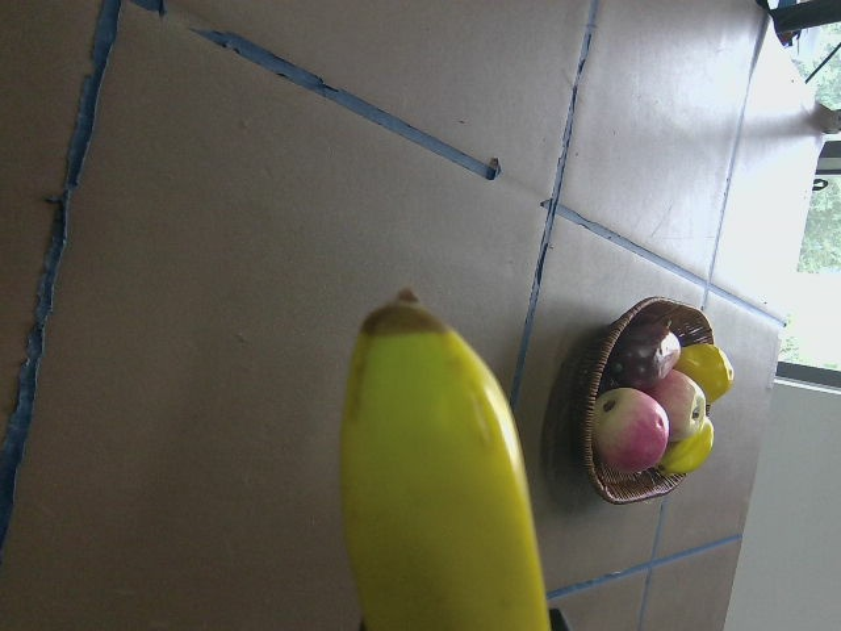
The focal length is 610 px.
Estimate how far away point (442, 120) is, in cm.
46.0
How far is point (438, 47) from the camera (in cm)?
44.9
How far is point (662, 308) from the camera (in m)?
0.665
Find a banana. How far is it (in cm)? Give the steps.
Location: (439, 526)
Edges: (341, 483), (520, 453)
Apparent size = sqrt((520 - 341)**2 + (483 - 453)**2) = 181 px
True size ~ 4.0 cm
Distance = focal length * true size / apparent size = 610 * 4.0 / 181 = 13.5 cm
